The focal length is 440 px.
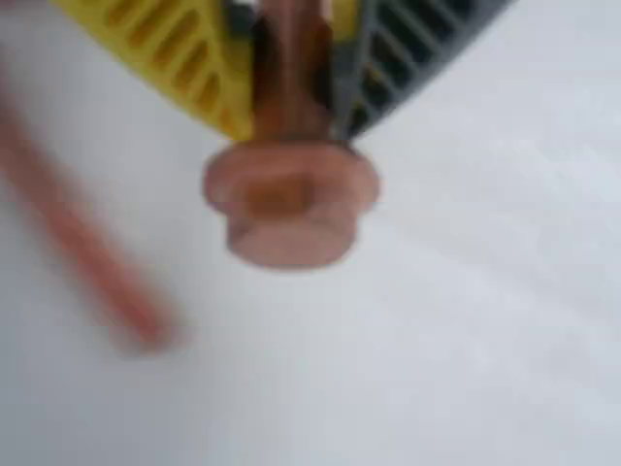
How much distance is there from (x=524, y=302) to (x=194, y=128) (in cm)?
16.4

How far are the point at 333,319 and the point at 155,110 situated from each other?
117 mm

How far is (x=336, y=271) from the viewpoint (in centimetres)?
19.4

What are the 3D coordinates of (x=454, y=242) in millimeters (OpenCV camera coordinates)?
(68, 7, 195)

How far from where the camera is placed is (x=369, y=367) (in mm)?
203

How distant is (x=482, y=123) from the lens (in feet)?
0.609

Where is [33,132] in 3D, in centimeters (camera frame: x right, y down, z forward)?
(-10.7, -3.8, 17.7)

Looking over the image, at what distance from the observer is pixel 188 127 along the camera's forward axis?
18.0 cm

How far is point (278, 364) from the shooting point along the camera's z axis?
0.201 metres

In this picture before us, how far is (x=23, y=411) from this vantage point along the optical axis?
0.198 meters

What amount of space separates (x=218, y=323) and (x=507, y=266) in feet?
0.431

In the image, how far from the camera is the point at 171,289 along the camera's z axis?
7.56 inches

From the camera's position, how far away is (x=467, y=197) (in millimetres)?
191

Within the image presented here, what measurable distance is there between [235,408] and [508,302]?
0.134 metres
